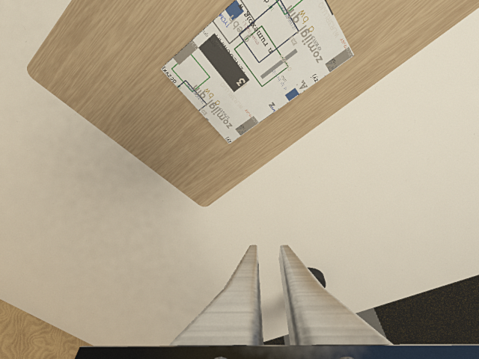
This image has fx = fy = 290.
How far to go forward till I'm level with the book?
The book is 30 cm ahead.
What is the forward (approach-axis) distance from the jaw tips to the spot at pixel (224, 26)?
Something like 30 cm.
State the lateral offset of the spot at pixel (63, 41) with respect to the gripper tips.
Should be 23 cm to the left.
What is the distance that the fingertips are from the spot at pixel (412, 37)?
38 cm from the fingertips.
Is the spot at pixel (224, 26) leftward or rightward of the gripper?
Left.
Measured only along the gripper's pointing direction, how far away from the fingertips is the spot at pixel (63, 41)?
30 cm.
